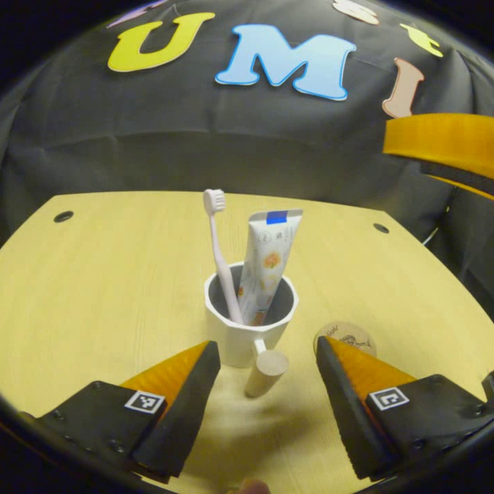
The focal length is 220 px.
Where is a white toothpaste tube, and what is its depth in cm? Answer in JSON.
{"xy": [271, 225], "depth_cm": 16.2}
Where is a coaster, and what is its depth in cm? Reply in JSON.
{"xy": [344, 331], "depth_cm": 28.9}
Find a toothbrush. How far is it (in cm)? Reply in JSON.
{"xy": [213, 194], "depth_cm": 18.4}
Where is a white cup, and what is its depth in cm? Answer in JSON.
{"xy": [237, 337], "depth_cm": 16.5}
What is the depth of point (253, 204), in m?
0.569
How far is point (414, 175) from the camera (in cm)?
60.5
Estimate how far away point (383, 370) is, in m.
0.092
